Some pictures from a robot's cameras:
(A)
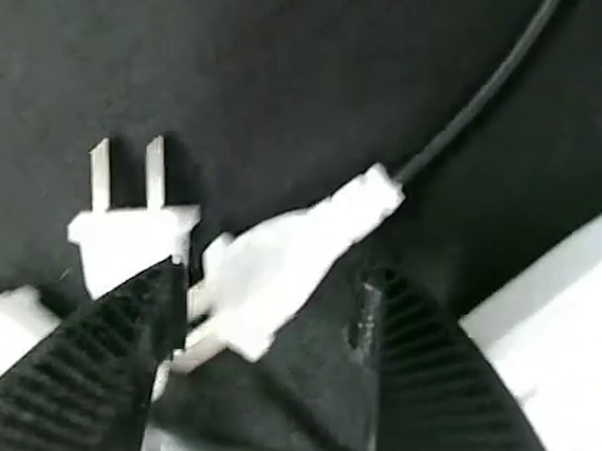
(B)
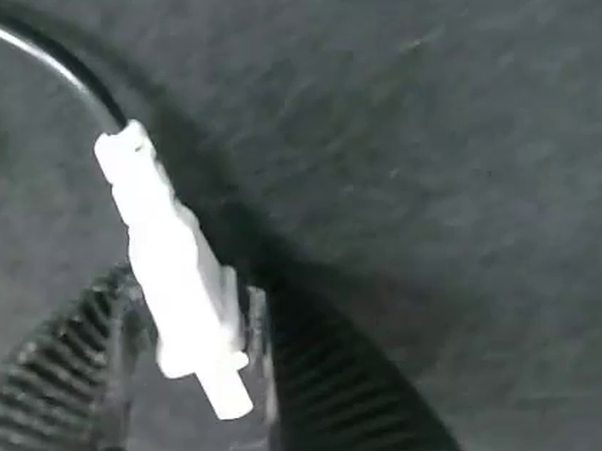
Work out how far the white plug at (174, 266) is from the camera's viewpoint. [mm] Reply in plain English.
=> The z-distance from the camera to the white plug at (174, 266) is 103 mm.
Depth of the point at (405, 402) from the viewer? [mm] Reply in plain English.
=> The depth of the point at (405, 402) is 95 mm.
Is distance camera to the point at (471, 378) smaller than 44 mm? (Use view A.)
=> no
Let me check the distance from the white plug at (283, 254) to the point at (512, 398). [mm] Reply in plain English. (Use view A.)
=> The distance of the white plug at (283, 254) from the point at (512, 398) is about 50 mm.
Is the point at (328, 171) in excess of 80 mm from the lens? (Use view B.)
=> yes
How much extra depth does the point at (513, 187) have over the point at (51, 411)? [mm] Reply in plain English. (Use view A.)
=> Seen from the camera, the point at (513, 187) lies further off than the point at (51, 411) by about 32 mm.
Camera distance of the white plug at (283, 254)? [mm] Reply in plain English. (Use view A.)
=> Relative to the camera, the white plug at (283, 254) sits at a depth of 129 mm.
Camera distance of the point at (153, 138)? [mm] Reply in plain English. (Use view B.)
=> The z-distance from the camera to the point at (153, 138) is 105 mm.
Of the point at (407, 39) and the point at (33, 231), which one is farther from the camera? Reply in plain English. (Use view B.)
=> From the camera's viewpoint, the farther of the point at (33, 231) and the point at (407, 39) is the point at (33, 231).
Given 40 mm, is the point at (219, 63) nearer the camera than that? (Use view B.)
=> no
